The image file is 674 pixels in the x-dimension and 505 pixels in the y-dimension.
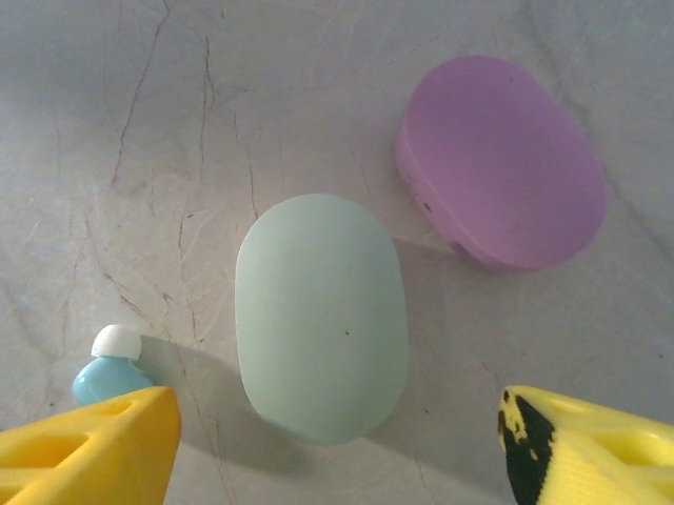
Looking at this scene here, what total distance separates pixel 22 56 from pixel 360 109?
0.355 ft

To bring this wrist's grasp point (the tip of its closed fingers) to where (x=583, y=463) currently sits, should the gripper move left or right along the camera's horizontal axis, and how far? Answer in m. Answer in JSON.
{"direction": "right", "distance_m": 0.037}

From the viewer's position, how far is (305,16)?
13.3 cm

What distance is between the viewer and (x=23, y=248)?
0.12 m

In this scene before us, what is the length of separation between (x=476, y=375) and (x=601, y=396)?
1.47 inches

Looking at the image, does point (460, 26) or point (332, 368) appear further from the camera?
point (460, 26)

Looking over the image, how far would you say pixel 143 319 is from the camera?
120 mm

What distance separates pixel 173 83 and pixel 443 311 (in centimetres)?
10.9

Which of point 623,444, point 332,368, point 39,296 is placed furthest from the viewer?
point 39,296

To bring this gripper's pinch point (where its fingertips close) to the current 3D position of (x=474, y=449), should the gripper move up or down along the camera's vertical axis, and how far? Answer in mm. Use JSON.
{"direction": "down", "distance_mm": 21}

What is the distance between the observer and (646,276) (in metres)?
0.12

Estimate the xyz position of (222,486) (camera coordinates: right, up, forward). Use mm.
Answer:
(-31, -65, 115)

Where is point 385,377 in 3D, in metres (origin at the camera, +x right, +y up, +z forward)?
(0.012, -0.029, 0.096)

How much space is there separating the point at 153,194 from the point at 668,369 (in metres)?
0.16

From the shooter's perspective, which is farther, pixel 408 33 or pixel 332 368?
pixel 408 33

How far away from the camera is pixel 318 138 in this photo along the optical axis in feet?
0.42

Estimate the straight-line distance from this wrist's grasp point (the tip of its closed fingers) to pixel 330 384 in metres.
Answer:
0.006

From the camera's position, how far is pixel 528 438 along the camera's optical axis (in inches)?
3.15

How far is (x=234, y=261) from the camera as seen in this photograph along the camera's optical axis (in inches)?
4.83

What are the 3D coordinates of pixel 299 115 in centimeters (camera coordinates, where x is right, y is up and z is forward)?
(-1.0, 4.3, 12.9)

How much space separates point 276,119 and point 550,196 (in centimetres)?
8.1

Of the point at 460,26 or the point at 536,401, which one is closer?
the point at 536,401

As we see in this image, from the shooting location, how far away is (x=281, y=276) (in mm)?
97

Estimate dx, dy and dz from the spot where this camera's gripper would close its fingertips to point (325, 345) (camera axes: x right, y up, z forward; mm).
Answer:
(-3, 14, 2)

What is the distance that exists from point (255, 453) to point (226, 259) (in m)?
0.06

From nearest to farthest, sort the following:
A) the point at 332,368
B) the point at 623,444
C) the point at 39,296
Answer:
the point at 623,444 < the point at 332,368 < the point at 39,296

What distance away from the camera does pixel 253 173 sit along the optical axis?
126 mm
